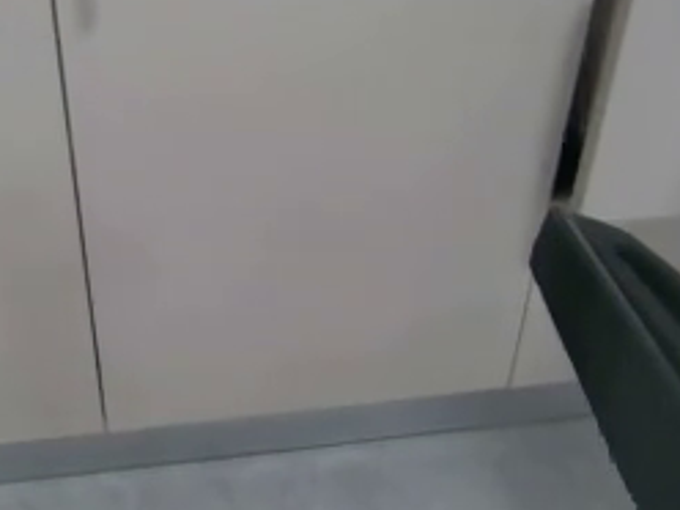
direct distance pixel (157, 141)–the cabinet doors at pixel (37, 83) ... 10.8 cm.
range pixel (404, 418) to pixel (37, 119) ... 56.3 cm.
true distance pixel (324, 228) to pixel (127, 324) ... 19.9 cm.
pixel (37, 119) or pixel (519, 86) farther away ... Pixel (519, 86).
the cabinet doors at pixel (37, 83) camera range ... 65.2 cm.
pixel (324, 228) z distance from camera ... 80.8 cm.
pixel (519, 86) ↔ pixel (390, 264) distance ... 18.9 cm.
